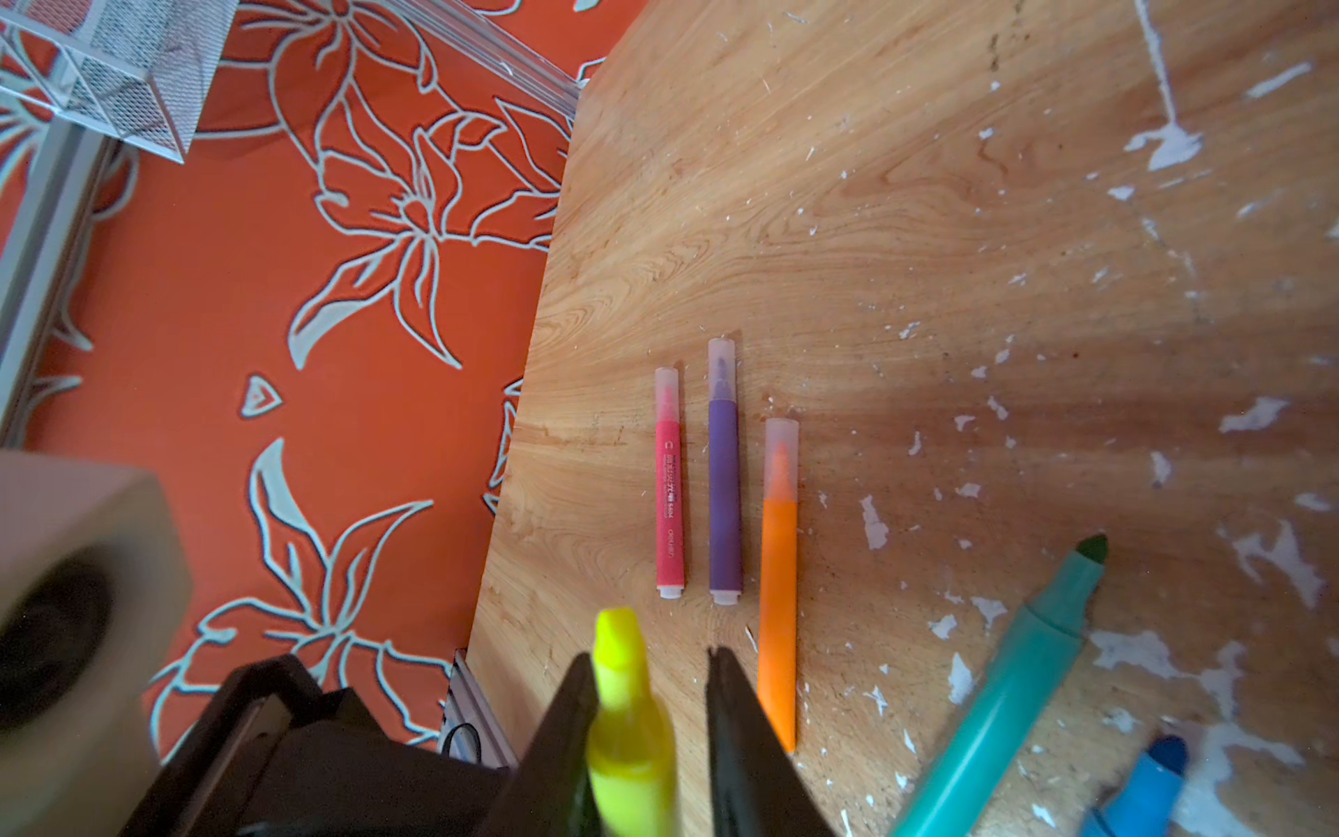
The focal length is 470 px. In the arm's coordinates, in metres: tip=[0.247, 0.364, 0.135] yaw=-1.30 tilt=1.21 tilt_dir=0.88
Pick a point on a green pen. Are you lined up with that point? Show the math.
Green pen: at (1043, 640)
Where the gripper would land if lowered vertically: (957, 660)
Error right in the image: about 0.029 m
Error up in the image: about 0.007 m
Image right, in the arm's axes = (cos(yaw), sin(yaw)) = (cos(-1.30), sin(-1.30)) = (0.267, -0.964)
Image up, in the arm's axes = (-sin(yaw), cos(yaw)) = (0.964, 0.267)
Move = error right * image right + error up * image up = 0.029 * (0.267, -0.964) + 0.007 * (0.964, 0.267) = (0.014, -0.026) m
Target = tip + move = (0.247, 0.364) + (0.014, -0.026) = (0.261, 0.338) m
Length of the move = sqrt(0.014^2 + (-0.026)^2) = 0.030 m
Lined up (within 0.02 m)? 0.030 >= 0.02, so no
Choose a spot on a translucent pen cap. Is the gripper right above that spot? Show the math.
Translucent pen cap: at (783, 428)
Where the gripper would land if lowered vertically: (957, 660)
Error right in the image: about -0.053 m
Error up in the image: about 0.090 m
Image right, in the arm's axes = (cos(yaw), sin(yaw)) = (cos(-1.30), sin(-1.30)) = (0.267, -0.964)
Image up, in the arm's axes = (-sin(yaw), cos(yaw)) = (0.964, 0.267)
Move = error right * image right + error up * image up = -0.053 * (0.267, -0.964) + 0.090 * (0.964, 0.267) = (0.073, 0.075) m
Target = tip + move = (0.247, 0.364) + (0.073, 0.075) = (0.320, 0.439) m
Length of the move = sqrt(0.073^2 + 0.075^2) = 0.105 m
Lined up (within 0.02 m)? 0.105 >= 0.02, so no
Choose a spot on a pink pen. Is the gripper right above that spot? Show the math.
Pink pen: at (667, 376)
Where the gripper would land if lowered vertically: (957, 660)
Error right in the image: about -0.142 m
Error up in the image: about 0.153 m
Image right, in the arm's axes = (cos(yaw), sin(yaw)) = (cos(-1.30), sin(-1.30)) = (0.267, -0.964)
Image up, in the arm's axes = (-sin(yaw), cos(yaw)) = (0.964, 0.267)
Move = error right * image right + error up * image up = -0.142 * (0.267, -0.964) + 0.153 * (0.964, 0.267) = (0.110, 0.178) m
Target = tip + move = (0.247, 0.364) + (0.110, 0.178) = (0.357, 0.542) m
Length of the move = sqrt(0.110^2 + 0.178^2) = 0.209 m
Lined up (within 0.02 m)? 0.209 >= 0.02, so no
